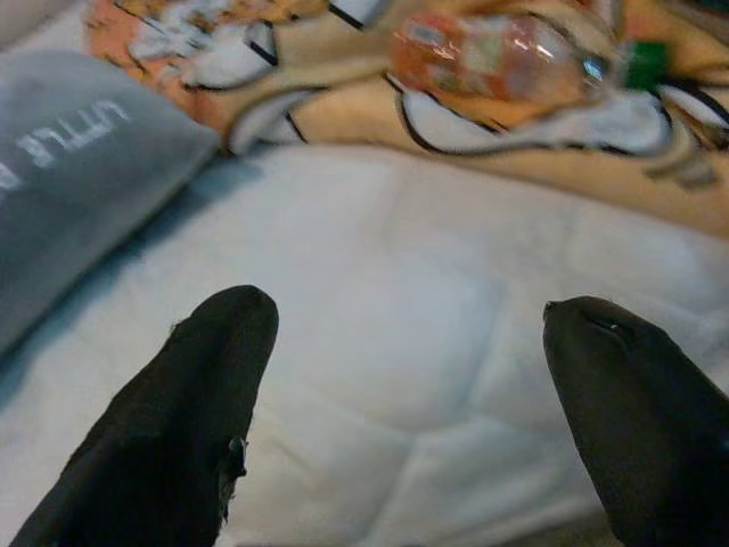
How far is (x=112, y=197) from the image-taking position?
357 mm

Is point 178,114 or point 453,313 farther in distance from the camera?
point 178,114

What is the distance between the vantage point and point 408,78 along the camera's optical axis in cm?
35.6

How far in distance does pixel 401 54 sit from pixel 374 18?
5.6cm

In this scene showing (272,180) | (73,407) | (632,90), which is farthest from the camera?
(272,180)

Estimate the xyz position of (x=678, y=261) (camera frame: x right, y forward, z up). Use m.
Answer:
(0.179, 0.272, 0.009)

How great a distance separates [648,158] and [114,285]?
40.4 cm

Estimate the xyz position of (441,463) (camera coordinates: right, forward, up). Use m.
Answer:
(0.042, 0.282, -0.112)

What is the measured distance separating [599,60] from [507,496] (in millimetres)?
294

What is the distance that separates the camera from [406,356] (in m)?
0.285

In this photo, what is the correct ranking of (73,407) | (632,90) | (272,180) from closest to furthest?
(632,90), (73,407), (272,180)

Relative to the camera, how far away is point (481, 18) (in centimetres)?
32.2

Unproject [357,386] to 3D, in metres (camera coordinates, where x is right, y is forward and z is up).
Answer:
(-0.009, 0.284, -0.067)

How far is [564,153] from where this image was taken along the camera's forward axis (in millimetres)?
287

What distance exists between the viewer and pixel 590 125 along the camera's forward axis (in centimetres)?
28.6

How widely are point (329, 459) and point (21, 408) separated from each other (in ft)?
0.830

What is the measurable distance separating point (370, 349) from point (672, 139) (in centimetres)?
21.2

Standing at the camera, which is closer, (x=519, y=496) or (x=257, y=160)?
(x=519, y=496)

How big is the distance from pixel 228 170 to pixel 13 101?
6.42 inches

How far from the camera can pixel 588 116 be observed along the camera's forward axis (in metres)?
0.290

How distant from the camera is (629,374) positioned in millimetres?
71

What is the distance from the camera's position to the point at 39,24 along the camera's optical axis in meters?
0.968
